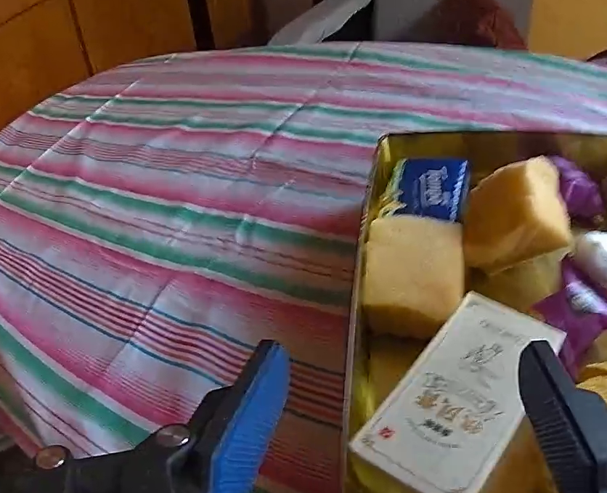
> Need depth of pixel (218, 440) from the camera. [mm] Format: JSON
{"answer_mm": 76}
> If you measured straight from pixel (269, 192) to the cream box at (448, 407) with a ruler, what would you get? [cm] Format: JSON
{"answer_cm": 25.3}
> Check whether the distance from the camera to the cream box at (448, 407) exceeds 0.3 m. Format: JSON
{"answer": false}
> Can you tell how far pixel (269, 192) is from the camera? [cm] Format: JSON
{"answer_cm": 37.4}
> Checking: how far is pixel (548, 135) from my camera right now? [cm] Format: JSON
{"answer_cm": 28.9}
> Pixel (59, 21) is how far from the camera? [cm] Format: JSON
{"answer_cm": 73.3}
